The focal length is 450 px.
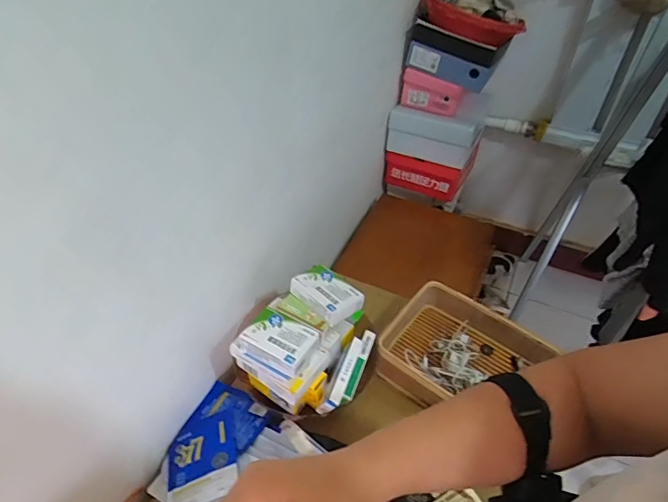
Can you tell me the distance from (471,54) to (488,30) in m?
0.065

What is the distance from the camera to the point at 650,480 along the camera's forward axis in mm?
228

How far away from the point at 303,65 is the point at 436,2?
380 mm

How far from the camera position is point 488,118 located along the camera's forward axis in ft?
4.824

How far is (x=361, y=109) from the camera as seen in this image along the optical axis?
122.7 centimetres

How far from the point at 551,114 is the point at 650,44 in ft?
1.362

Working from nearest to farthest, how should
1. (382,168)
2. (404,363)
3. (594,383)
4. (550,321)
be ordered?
(594,383) → (404,363) → (382,168) → (550,321)

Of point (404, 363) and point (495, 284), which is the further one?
point (495, 284)

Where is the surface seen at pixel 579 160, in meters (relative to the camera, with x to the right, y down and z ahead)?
(0.768, -0.284, 1.424)

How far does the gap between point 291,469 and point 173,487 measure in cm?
50.9

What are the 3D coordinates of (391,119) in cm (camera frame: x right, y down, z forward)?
(16.0, -36.5, 126.9)

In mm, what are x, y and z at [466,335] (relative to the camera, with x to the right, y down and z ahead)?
(255, 163, 878)

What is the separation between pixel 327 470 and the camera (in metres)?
0.290

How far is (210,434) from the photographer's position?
746mm

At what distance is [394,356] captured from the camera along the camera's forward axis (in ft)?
2.569

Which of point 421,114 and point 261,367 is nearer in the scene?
point 261,367

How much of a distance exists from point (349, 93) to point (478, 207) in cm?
76.4

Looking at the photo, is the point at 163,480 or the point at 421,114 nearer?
the point at 163,480

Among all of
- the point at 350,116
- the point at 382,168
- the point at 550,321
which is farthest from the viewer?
the point at 550,321

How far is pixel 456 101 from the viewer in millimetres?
1256

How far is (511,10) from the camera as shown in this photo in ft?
4.026

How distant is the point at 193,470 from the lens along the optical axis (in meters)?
0.707

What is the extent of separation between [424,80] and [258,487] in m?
1.175
